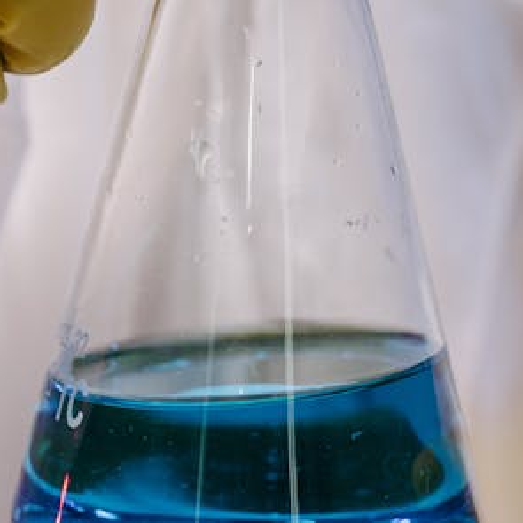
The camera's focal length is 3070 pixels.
The glass flask seen at <254, 311> appears at a camera distance of 20 in.
The distance from the camera to the surface at <504, 78> is 25 in.
Of the blue liquid and the surface at <490, 167>, the one in front from the camera's view is the blue liquid.
The scene depth at the surface at <490, 192> is 25 in.
The z-distance from the camera to the surface at <183, 98> is 20 in.
